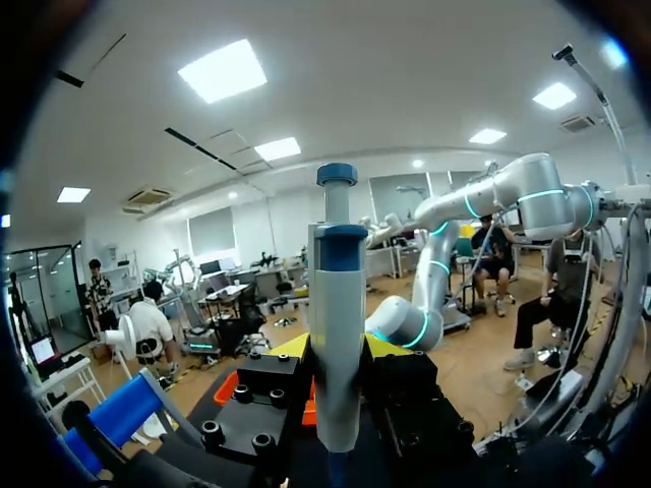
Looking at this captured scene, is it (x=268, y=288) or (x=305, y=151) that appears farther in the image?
(x=268, y=288)

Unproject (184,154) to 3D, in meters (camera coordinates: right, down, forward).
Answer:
(-1.960, -1.308, 2.071)

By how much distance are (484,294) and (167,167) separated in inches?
198.48

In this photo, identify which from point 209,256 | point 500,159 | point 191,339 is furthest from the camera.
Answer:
point 209,256

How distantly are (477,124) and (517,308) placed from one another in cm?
277.6

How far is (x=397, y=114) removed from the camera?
230.2 centimetres

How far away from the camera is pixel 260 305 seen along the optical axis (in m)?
3.637

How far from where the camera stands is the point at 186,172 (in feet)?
8.511

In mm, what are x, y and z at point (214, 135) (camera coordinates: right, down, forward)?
(-1432, -1403, 1967)

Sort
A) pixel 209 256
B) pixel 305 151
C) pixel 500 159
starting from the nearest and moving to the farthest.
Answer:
pixel 305 151, pixel 500 159, pixel 209 256

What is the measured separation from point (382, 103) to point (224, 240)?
4.951 meters

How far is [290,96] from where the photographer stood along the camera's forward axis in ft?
5.502

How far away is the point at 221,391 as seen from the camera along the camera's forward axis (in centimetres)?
44.7

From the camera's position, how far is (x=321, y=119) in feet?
7.477

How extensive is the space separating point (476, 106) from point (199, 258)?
22.674 ft

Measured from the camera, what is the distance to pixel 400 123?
2576 millimetres

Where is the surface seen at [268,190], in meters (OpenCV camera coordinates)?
(-1.567, -1.485, 4.692)

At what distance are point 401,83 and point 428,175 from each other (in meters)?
4.053

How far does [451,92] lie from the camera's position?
1663mm

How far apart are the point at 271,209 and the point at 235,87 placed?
4017mm

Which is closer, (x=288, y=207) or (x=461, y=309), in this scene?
(x=461, y=309)

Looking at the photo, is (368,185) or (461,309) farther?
(368,185)

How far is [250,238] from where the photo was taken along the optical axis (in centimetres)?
522.5
